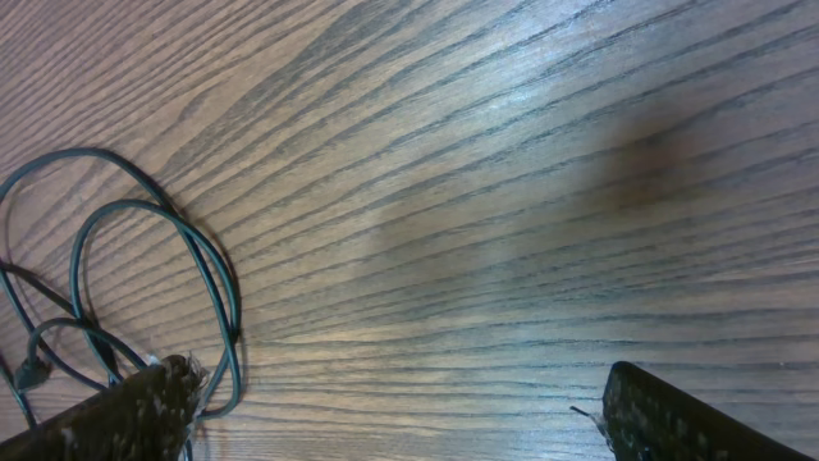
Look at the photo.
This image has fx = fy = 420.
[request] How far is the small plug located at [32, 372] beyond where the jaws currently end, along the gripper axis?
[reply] 158 mm
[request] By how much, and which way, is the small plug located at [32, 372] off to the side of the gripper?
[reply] left 276 mm
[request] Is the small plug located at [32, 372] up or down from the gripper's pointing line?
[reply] down
